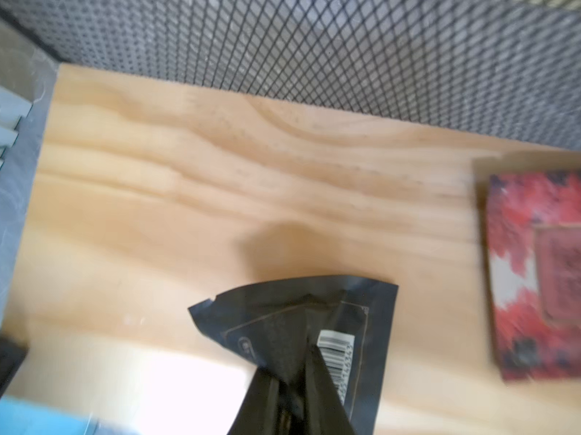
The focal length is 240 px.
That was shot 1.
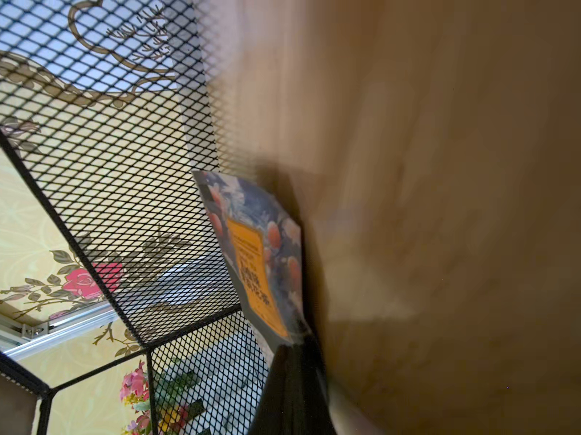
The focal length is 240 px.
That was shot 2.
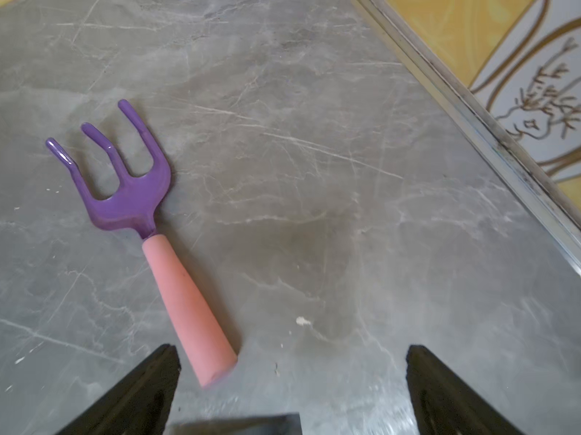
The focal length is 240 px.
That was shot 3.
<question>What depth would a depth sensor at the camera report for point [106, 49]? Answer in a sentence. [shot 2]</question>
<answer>It's about 27.1 centimetres away.</answer>
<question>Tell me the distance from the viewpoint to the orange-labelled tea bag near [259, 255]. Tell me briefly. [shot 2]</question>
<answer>Maybe 8.5 centimetres.</answer>
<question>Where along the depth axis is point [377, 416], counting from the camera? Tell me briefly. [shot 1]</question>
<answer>Close to 10.1 centimetres.</answer>
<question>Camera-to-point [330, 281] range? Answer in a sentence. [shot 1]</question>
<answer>The camera is 9.9 centimetres from point [330, 281].</answer>
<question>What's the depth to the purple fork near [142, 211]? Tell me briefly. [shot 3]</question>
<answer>Approximately 18.7 centimetres.</answer>
